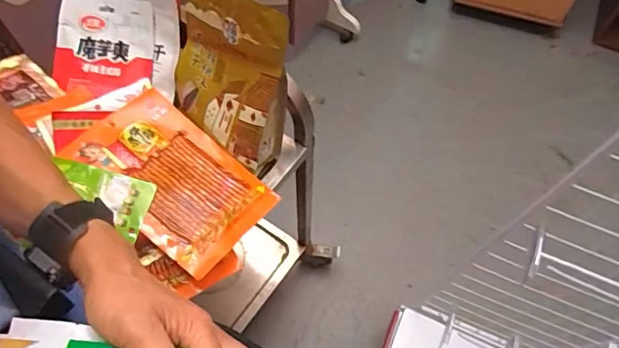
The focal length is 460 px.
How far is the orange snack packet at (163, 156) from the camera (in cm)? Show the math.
Opposite edges: (93, 123), (229, 253)
Physical size ≈ 26.9 cm
Size in pixels = sqrt((229 - 93)^2 + (253 - 123)^2) = 188 px
Depth = focal length * physical size / size in pixels = 460 * 26.9 / 188 = 65.8 cm
